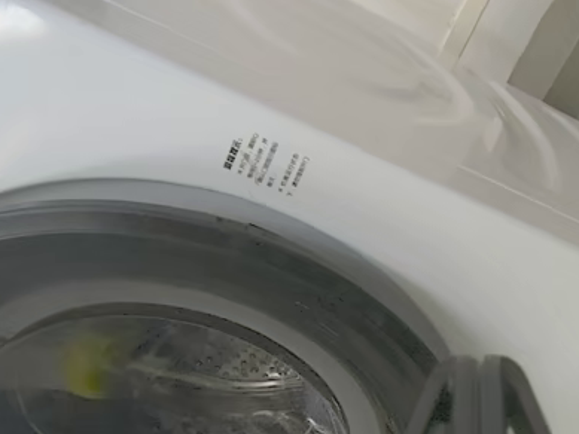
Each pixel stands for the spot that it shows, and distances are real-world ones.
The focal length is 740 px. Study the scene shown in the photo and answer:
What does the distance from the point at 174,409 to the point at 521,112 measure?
40.8cm

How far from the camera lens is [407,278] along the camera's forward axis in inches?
18.39

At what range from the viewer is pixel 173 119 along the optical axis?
438 mm

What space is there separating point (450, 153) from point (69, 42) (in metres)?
0.236

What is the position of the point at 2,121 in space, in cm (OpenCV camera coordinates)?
(-15.5, -5.2, 44.7)

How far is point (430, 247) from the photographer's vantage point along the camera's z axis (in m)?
0.455

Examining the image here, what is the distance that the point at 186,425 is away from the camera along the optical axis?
59.1 centimetres

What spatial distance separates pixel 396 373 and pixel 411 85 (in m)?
0.253

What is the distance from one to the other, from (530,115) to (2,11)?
1.509ft

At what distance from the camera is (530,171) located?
0.531m

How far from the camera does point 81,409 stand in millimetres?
570

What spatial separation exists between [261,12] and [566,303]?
0.319 meters

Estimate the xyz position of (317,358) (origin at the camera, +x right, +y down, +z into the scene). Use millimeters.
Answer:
(18, 89, 455)

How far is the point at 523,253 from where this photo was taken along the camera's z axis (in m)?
0.449

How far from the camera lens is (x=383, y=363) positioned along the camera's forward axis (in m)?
0.444

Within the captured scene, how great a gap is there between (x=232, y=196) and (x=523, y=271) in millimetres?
189

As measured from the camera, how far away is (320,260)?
43.1 cm

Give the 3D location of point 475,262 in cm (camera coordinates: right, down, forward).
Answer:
(12.0, 3.0, 45.6)
